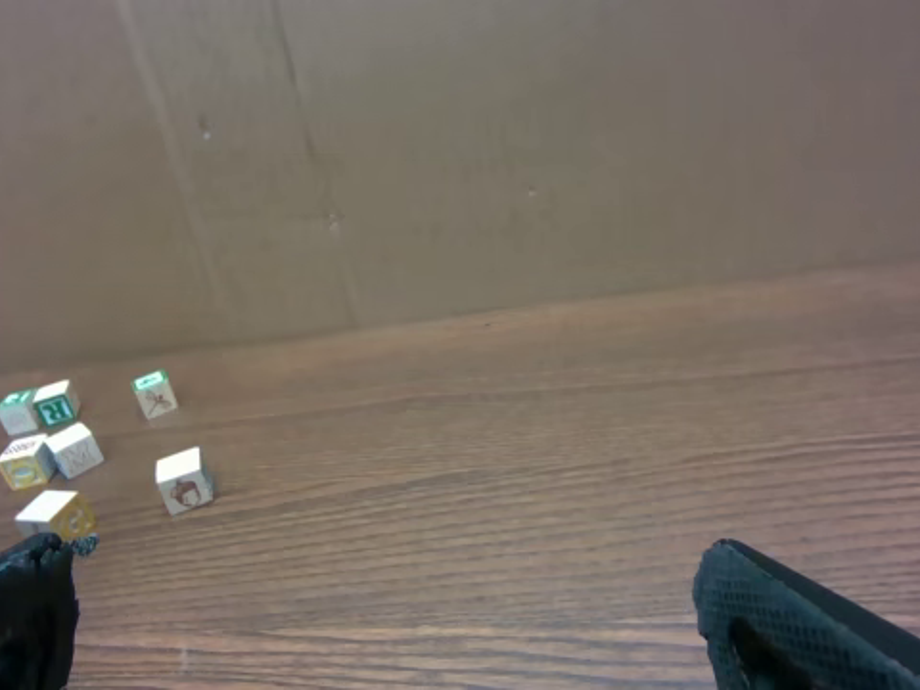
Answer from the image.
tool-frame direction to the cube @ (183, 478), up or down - down
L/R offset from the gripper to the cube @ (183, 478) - left 5.8 in
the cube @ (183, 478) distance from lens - 16.4 in
